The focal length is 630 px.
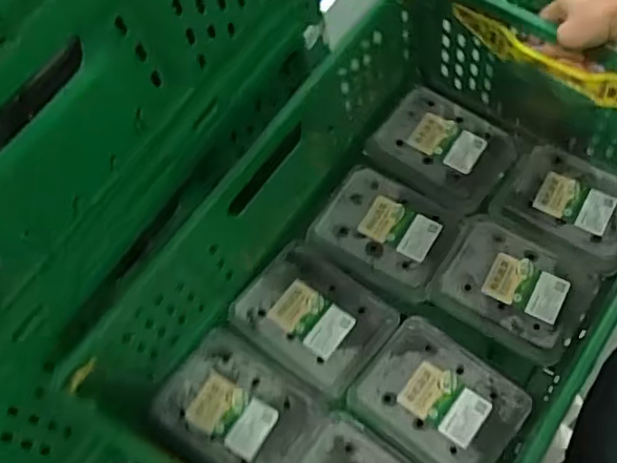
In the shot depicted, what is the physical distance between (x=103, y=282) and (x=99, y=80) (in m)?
0.204

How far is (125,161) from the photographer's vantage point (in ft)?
1.976

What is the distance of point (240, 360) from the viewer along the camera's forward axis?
71.0 cm

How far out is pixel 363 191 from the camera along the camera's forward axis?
2.562ft

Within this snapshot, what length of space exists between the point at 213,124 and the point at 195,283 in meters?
0.169

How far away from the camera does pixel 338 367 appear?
69.6cm

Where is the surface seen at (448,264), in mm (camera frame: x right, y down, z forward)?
(164, 38, 712)

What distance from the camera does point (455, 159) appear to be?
2.547 feet

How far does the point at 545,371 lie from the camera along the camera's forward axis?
0.687 meters

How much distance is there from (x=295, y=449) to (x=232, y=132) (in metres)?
0.353

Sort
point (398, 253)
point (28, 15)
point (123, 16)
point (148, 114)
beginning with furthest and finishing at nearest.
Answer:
point (398, 253) > point (148, 114) > point (123, 16) > point (28, 15)

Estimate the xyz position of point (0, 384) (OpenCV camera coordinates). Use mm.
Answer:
(-265, 136, 586)

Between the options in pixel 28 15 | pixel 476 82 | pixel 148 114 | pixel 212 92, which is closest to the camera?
pixel 28 15

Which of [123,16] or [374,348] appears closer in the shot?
[123,16]

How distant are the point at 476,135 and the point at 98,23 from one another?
17.93 inches

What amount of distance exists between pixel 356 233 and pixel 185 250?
0.205 meters

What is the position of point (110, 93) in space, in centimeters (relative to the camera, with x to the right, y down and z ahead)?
(-16.2, -11.4, 56.6)

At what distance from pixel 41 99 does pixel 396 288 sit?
1.353ft

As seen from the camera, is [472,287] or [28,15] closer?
[28,15]

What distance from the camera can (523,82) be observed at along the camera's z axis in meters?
0.766

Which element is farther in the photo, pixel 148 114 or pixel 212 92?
pixel 212 92

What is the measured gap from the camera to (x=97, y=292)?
25.78 inches

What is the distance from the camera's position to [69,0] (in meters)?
0.499
